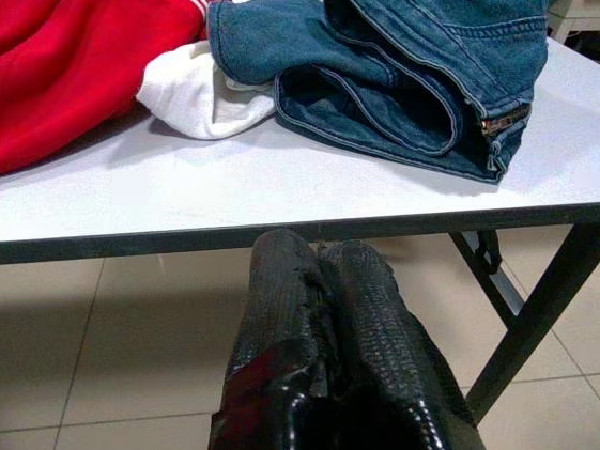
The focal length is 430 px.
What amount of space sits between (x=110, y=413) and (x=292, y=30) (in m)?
0.801

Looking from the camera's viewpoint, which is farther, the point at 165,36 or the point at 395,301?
the point at 165,36

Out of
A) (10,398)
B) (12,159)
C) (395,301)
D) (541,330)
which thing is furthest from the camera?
(10,398)

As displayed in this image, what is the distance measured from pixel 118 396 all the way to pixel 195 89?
2.494 feet

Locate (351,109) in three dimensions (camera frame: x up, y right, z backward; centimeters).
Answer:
(7.8, 3.5, -29.3)

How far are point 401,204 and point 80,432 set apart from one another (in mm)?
822

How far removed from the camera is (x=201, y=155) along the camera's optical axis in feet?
0.893

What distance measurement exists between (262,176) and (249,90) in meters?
0.079

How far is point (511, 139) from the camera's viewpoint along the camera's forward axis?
0.893 feet

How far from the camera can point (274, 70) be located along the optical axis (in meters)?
0.287

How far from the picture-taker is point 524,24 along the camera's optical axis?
0.947 feet

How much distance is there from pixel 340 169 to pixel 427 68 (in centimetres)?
8.5

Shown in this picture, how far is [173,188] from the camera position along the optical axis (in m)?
0.248

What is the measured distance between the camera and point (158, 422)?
80.8 centimetres

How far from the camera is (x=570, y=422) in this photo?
0.873 m

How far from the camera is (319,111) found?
29.7 cm

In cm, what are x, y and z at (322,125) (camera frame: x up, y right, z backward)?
(6.6, 1.5, -29.0)

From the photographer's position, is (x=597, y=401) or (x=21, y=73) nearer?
(x=21, y=73)

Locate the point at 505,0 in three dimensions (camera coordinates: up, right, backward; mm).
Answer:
(149, 136, -289)

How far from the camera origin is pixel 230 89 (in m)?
0.298

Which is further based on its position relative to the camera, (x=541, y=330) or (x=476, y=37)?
(x=541, y=330)

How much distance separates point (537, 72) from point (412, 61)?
8.4 cm

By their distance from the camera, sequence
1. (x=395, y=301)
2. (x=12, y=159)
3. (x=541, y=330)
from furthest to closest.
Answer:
(x=541, y=330) → (x=12, y=159) → (x=395, y=301)
